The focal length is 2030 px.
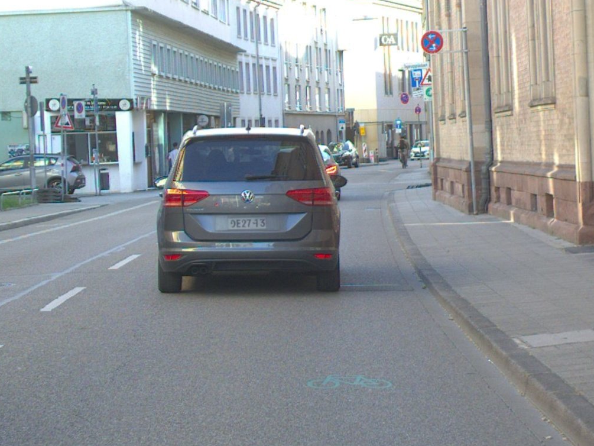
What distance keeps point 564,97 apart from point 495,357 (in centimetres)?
1382

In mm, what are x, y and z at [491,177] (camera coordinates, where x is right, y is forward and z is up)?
(3382, 35171, 783)

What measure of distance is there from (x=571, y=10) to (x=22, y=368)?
14459mm

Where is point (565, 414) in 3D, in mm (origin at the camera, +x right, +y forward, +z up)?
(1450, 10955, -1026)

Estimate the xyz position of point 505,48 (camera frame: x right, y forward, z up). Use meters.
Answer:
(3.61, 35.08, 3.01)

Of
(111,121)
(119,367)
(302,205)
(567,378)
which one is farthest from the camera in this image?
(111,121)

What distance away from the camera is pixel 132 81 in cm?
6996

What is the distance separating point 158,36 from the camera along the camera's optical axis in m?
71.3

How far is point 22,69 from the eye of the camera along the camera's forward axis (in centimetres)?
7022

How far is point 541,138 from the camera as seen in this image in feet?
99.8

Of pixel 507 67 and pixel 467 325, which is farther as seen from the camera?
pixel 507 67

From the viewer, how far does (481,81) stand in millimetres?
37911

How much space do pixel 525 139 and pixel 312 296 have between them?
46.9 ft

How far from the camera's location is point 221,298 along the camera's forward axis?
18.8 m

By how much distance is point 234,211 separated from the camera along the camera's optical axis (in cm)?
1862

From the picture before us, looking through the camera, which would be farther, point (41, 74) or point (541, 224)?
point (41, 74)

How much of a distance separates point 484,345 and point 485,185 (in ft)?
67.5

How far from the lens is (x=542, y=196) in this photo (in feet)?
98.1

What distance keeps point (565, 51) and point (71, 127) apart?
44319 mm

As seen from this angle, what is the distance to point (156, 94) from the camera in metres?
70.2

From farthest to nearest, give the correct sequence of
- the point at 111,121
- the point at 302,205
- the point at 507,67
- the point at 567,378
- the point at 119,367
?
the point at 111,121, the point at 507,67, the point at 302,205, the point at 119,367, the point at 567,378

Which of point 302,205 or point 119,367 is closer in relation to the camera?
point 119,367

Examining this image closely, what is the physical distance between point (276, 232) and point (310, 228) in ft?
1.02
